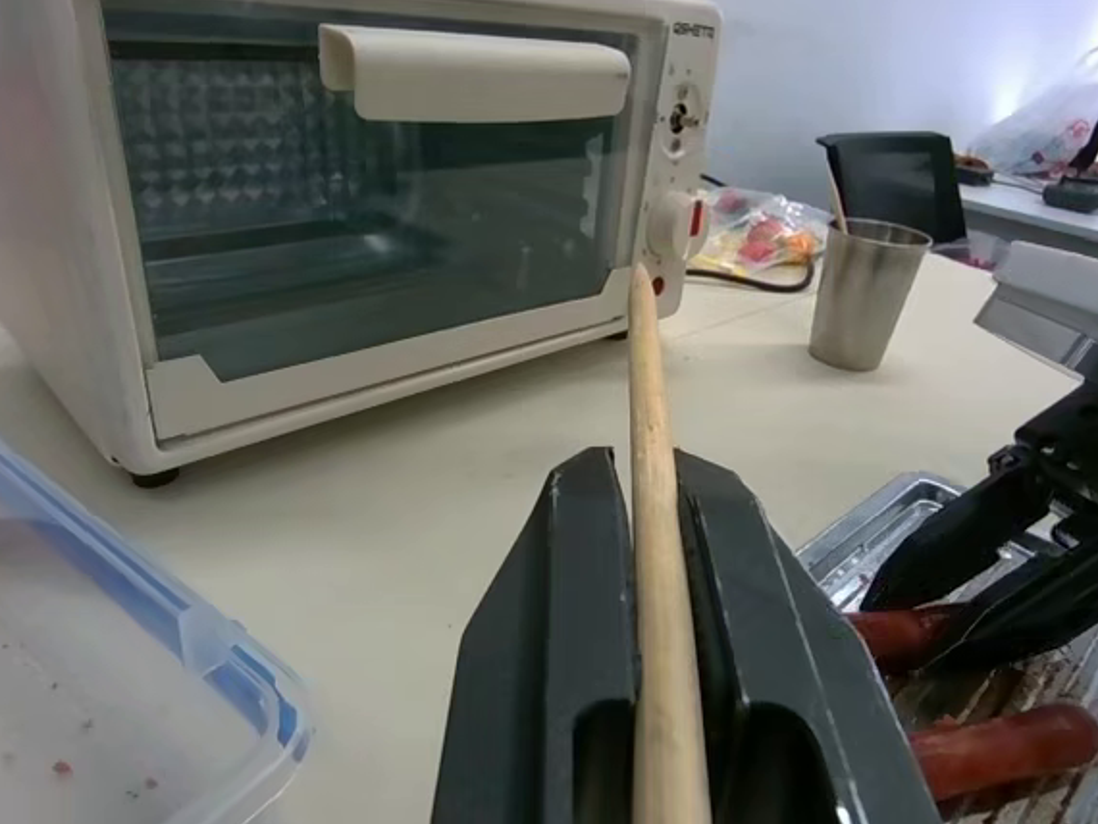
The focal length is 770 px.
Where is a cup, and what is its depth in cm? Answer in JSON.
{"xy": [873, 260], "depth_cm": 46.2}
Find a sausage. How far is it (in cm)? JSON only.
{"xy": [1048, 740], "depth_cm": 21.6}
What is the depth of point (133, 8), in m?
0.222
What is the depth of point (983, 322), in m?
0.231
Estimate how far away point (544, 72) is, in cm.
28.1
